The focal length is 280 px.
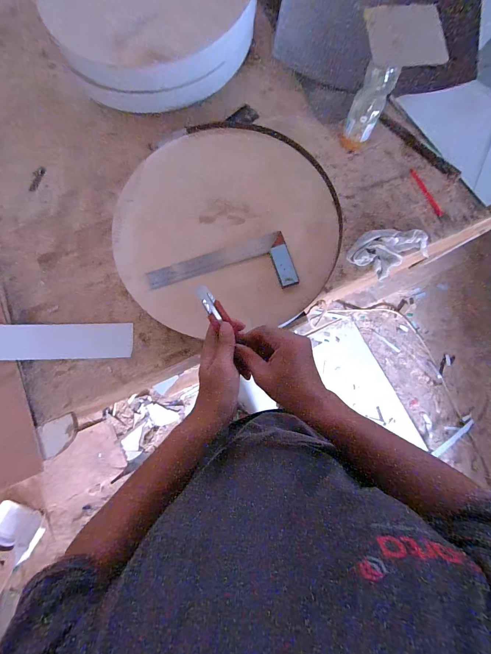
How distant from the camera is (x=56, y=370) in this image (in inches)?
24.69

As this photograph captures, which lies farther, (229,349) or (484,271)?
(484,271)

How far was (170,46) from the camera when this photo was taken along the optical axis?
0.628 meters

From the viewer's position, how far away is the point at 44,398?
621 mm

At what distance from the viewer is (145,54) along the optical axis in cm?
63.0

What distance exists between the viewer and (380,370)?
53.90 inches

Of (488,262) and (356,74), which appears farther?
(488,262)

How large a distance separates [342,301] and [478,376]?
2.219 ft

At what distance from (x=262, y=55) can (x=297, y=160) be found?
29.4cm

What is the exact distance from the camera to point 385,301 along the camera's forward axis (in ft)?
4.657

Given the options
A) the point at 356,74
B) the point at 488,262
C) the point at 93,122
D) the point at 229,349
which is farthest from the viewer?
the point at 488,262

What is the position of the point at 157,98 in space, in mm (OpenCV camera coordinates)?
(-215, -558, 688)

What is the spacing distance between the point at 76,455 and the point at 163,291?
111.2 centimetres

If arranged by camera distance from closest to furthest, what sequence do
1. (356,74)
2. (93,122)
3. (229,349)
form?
1. (229,349)
2. (356,74)
3. (93,122)

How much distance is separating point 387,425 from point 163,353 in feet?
3.849

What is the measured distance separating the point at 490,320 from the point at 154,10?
1.538 meters

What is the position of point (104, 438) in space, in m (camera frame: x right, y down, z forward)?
(-0.655, 0.518, 1.312)

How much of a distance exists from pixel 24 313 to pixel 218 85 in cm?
72.4

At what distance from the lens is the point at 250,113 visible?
0.718 metres

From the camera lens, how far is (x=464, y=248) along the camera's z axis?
1.289 metres

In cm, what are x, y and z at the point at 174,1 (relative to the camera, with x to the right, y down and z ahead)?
(-14.6, -66.8, 57.8)

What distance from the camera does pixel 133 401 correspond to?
1.355 m

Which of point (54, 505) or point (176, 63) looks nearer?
point (176, 63)
